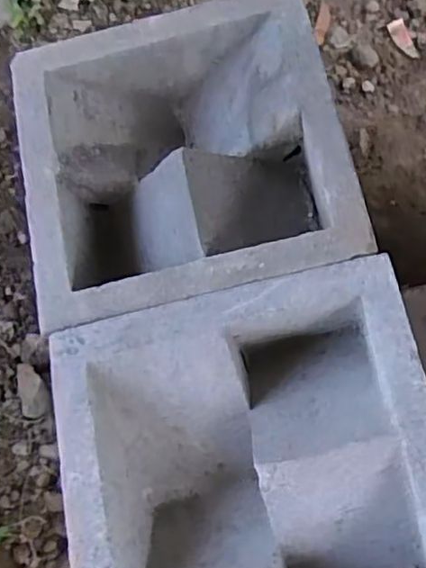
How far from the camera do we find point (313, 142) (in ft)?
1.219

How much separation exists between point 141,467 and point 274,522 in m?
0.091

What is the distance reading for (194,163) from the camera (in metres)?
0.392

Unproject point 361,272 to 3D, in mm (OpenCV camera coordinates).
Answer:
(84, -7, 344)

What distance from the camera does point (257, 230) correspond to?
39.1 centimetres

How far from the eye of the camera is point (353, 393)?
0.351 meters

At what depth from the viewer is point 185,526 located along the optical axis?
1.226ft

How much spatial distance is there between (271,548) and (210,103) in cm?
29.1

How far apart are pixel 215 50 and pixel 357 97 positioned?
1.143 ft

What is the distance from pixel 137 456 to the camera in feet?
1.263

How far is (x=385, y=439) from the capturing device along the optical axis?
318 millimetres

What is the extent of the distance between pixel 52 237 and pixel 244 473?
0.603 ft

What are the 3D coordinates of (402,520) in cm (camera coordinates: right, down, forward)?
(10.4, 12.8, 33.5)

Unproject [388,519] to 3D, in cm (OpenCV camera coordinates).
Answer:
(9.7, 12.8, 33.5)

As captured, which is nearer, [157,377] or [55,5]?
[157,377]

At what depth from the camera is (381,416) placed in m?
0.328

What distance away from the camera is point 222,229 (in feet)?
1.243

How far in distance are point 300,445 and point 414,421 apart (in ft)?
0.200

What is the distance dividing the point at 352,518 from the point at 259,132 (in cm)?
23.8
